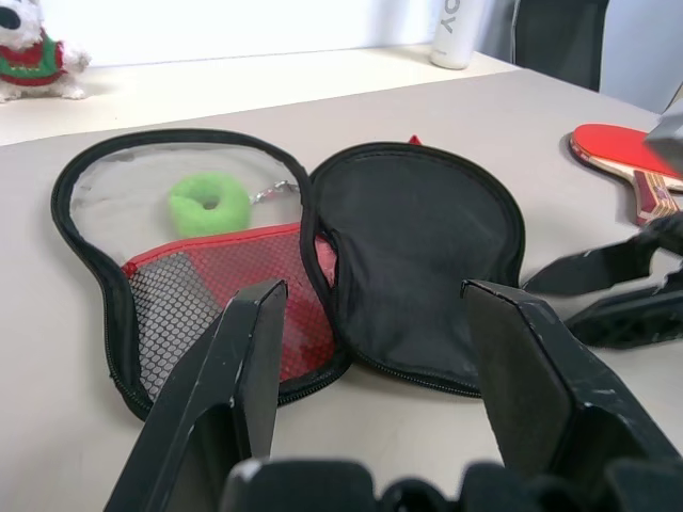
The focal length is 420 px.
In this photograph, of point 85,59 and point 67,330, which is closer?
point 67,330

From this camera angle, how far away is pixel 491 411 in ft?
0.289

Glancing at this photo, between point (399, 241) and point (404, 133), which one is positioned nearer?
point (399, 241)

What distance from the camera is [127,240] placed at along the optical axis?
239 millimetres

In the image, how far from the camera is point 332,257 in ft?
0.814

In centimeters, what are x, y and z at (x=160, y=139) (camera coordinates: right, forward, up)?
(-13.8, 31.9, 9.1)

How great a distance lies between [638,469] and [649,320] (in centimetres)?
17.2

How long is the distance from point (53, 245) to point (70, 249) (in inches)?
0.41

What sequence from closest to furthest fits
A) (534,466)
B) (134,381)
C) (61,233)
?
1. (534,466)
2. (134,381)
3. (61,233)

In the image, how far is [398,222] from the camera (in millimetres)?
288

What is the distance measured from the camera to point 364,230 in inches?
10.77

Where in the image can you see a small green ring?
(208, 204)

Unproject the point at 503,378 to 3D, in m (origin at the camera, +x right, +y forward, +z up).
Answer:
(0.032, 0.082, -0.024)

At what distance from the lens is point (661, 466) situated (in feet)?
0.183

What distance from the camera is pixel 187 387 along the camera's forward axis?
0.209ft

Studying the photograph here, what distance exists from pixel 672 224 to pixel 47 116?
0.464 m

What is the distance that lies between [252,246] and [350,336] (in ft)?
0.252

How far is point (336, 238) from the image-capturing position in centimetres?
25.8
